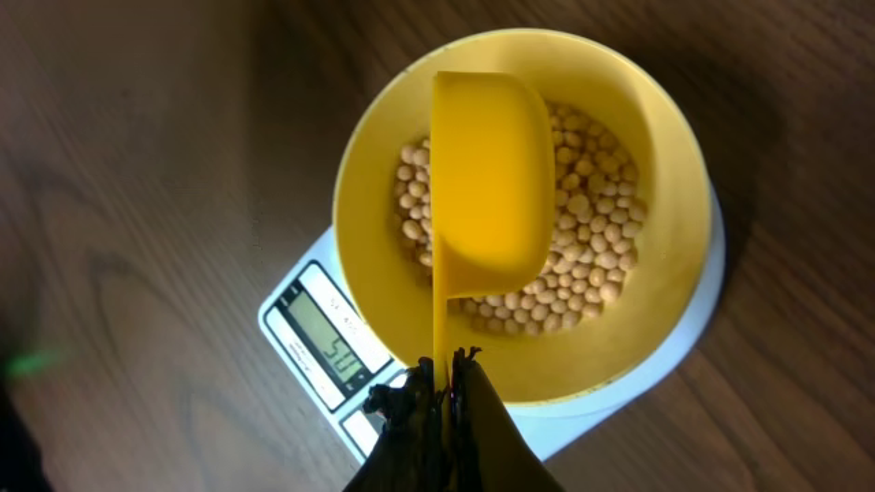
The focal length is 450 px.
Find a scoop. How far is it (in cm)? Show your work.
Location: (494, 172)
Opposite edges: (432, 230), (551, 230)
Size in pixels = 551 - 432 = 119 px
Actual size ≈ 2.8 cm
Depth = focal length * actual size / size in pixels = 450 * 2.8 / 119 = 10.6 cm
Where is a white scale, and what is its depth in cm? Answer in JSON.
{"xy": [335, 356], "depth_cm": 23.7}
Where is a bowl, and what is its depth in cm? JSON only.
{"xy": [548, 368], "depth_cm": 15.4}
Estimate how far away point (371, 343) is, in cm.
22.6
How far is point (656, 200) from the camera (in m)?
0.151
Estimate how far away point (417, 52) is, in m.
0.231
